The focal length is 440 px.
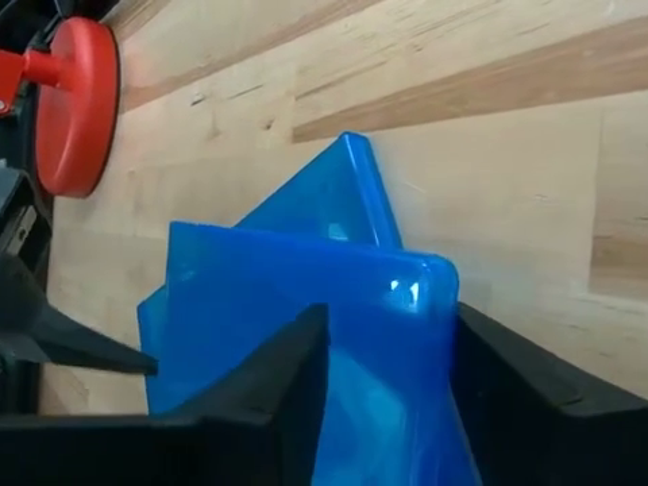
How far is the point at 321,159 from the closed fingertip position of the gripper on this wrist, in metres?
0.062

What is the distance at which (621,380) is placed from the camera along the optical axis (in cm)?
8.6

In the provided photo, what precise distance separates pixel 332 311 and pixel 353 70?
0.289 ft

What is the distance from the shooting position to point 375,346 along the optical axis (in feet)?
0.333

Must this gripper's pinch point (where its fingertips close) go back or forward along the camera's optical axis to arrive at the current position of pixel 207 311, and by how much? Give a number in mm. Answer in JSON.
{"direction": "forward", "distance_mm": 54}

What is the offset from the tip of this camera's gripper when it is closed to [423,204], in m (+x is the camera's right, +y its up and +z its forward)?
(0.013, 0.030, 0.018)

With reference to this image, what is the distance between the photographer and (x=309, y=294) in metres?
0.119

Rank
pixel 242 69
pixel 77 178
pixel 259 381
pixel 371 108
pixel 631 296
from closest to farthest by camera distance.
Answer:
pixel 259 381 < pixel 631 296 < pixel 371 108 < pixel 242 69 < pixel 77 178

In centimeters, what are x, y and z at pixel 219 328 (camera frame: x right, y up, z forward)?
(-3.6, -3.0, 15.5)

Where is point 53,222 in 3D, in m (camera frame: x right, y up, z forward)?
(-0.281, 0.022, 0.466)

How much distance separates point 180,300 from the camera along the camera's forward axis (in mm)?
178

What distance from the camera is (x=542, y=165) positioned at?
102 millimetres

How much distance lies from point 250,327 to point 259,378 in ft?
0.247

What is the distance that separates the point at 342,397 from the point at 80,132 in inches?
12.35

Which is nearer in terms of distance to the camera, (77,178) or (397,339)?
(397,339)

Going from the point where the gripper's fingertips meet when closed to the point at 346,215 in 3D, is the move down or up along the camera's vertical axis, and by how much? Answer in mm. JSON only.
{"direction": "up", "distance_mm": 27}

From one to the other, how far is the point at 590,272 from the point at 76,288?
0.403 metres

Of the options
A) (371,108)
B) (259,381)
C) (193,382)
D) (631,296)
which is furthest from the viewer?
(193,382)

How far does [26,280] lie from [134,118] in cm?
16.0

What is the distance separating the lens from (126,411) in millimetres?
287

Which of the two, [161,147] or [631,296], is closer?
[631,296]

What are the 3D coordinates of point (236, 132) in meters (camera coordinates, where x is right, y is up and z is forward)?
(-0.041, 0.052, 0.208)

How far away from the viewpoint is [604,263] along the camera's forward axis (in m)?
0.090

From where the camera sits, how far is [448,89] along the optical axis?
0.123m

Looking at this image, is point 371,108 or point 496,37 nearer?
point 496,37

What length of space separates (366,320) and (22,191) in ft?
0.611

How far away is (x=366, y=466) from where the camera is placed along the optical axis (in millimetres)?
104
